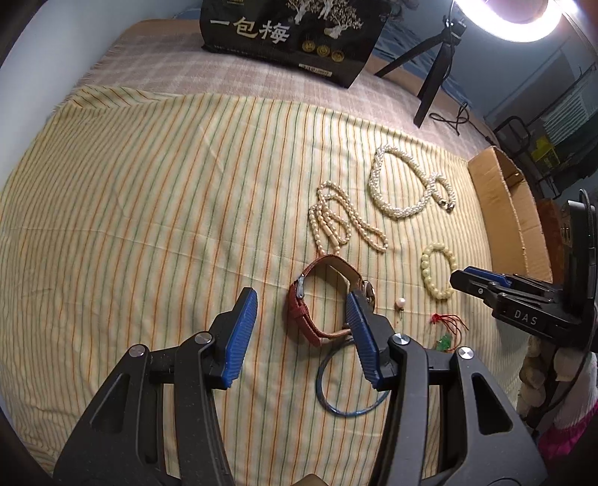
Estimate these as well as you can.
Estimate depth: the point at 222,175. 174 mm
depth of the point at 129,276 128 mm
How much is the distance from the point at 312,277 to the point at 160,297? 111 mm
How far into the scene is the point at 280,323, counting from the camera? 151 mm
